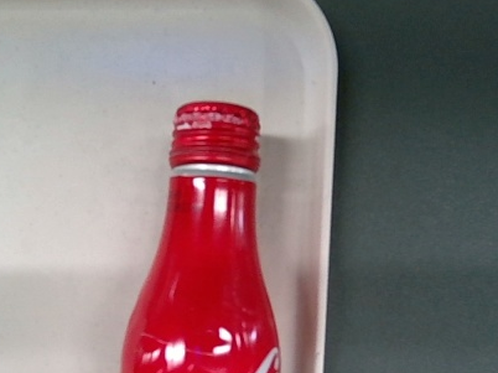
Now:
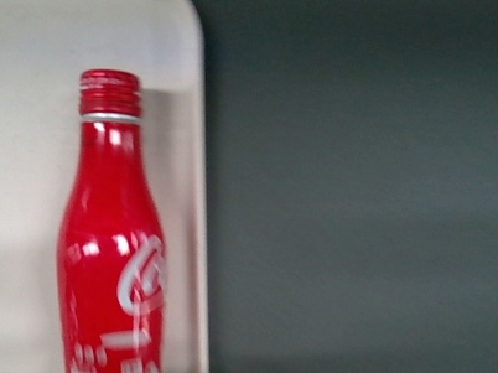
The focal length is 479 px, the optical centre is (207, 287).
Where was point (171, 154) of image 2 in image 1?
[282, 222]
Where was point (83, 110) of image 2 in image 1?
[176, 160]
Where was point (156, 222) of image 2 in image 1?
[272, 326]
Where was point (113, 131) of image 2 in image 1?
[218, 191]
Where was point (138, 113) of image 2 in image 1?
[254, 165]
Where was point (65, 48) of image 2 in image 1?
[145, 78]
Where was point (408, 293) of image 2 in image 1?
out of view
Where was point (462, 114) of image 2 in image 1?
out of view
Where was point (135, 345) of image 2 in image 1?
out of view
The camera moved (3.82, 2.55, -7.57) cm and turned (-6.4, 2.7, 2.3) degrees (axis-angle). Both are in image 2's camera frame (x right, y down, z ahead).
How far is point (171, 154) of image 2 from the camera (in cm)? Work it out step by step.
Match in image 1: (282, 222)
Lens distortion: small
With the camera's turn undone = (282, 222) rotated by (6.4, -2.7, -2.3) degrees = (257, 164)
Parallax in x = 257 - 171 = 86 px
Pixels from centre = 257 - 207 = 50 px
Depth = (focal length × move right - pixels from centre × move ahead) / parallax = (479 × 3.82 - 50 × (-7.57)) / 86 = (1829.78 - (-378.5)) / 86 = 2208.28 / 86 = 25.7 cm
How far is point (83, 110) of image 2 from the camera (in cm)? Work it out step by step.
Match in image 1: (176, 160)
Lens distortion: small
With the camera's turn undone = (176, 160) rotated by (6.4, -2.7, -2.3) degrees = (145, 102)
Parallax in x = 145 - 83 = 62 px
Pixels from centre = 145 - 207 = -62 px
Depth = (focal length × move right - pixels from centre × move ahead) / parallax = (479 × 3.82 - (-62) × (-7.57)) / 62 = (1829.78 - 469.34) / 62 = 1360.44 / 62 = 21.9 cm
